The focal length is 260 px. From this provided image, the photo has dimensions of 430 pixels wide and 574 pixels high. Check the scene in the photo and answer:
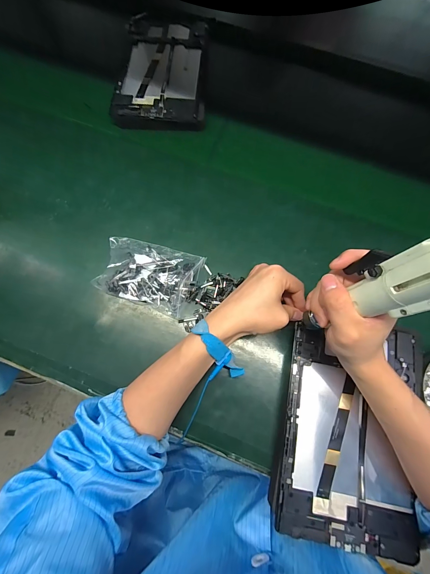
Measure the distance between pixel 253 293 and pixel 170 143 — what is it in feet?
1.051

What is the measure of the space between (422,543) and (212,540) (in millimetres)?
219

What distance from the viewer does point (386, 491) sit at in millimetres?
294

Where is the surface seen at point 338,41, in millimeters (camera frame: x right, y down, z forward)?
(409, -810, 849)

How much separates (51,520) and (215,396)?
18.9 cm

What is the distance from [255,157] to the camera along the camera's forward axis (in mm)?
437

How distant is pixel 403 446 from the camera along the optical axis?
26.1 cm

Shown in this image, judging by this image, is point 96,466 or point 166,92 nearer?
point 96,466

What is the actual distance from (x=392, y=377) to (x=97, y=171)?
0.495 m

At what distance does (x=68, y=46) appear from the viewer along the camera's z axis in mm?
1068

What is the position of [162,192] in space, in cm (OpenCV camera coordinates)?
(-8.4, -15.3, 41.7)

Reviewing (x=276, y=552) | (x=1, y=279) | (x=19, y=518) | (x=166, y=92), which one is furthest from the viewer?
(x=166, y=92)

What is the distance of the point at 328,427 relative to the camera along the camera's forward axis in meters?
0.306

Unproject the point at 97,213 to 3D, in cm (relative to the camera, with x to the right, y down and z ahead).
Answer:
(-18.7, -11.6, 40.9)

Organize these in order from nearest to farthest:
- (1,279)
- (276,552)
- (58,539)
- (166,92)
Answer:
(58,539), (276,552), (1,279), (166,92)

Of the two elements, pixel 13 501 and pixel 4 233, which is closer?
pixel 13 501

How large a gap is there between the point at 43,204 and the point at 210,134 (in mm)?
302

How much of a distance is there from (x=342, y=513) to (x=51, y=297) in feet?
1.478

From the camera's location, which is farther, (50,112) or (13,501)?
(50,112)

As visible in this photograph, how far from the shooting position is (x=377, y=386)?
25.6 centimetres

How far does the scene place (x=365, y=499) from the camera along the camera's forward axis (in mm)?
282

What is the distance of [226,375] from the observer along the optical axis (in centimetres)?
34.1

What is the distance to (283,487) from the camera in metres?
0.285
